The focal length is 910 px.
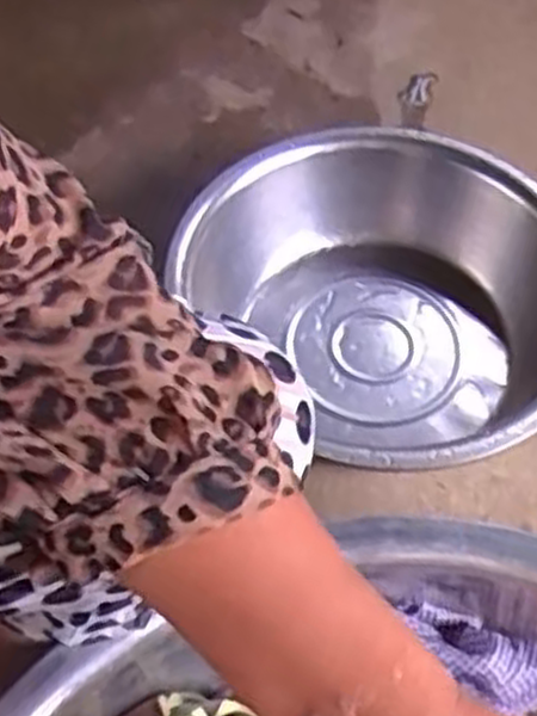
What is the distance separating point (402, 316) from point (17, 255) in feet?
2.423

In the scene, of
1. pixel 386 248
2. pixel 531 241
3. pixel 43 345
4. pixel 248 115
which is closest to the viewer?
pixel 43 345

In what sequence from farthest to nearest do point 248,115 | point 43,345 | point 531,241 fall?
point 248,115
point 531,241
point 43,345

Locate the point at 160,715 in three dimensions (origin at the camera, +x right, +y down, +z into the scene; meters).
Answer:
(-0.071, 0.235, 0.658)

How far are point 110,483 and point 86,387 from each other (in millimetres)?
37

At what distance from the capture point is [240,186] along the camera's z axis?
1010 millimetres

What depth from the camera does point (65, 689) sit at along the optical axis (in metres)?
0.618

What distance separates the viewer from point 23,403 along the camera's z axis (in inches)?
14.04

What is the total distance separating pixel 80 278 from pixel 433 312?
0.725 meters

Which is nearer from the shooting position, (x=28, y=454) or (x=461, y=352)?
(x=28, y=454)

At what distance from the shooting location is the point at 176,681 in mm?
689

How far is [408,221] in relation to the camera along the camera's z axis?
1028 mm

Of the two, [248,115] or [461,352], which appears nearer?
[461,352]

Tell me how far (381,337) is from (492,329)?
0.126 m

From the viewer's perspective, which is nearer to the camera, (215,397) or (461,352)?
(215,397)

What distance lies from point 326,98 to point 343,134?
263 mm

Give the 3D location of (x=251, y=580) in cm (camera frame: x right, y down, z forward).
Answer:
(-0.6, 7.7, 33.9)

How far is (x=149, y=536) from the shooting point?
0.345m

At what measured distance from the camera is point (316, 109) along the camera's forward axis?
49.02 inches

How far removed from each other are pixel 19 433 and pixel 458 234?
2.472ft

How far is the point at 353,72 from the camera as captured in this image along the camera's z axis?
1.281m

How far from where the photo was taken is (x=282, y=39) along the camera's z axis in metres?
1.318

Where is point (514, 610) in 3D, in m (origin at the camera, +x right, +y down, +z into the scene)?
(0.177, 0.177, 0.682)
